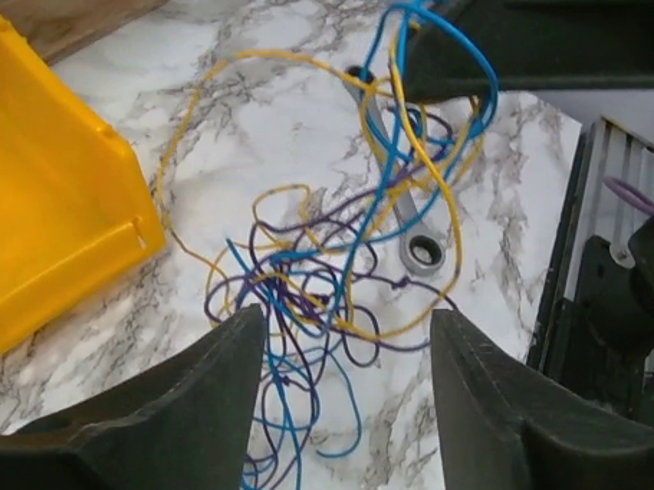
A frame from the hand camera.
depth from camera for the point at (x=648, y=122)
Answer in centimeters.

63.3

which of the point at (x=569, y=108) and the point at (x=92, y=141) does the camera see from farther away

point at (x=569, y=108)

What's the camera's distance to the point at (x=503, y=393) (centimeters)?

8.3

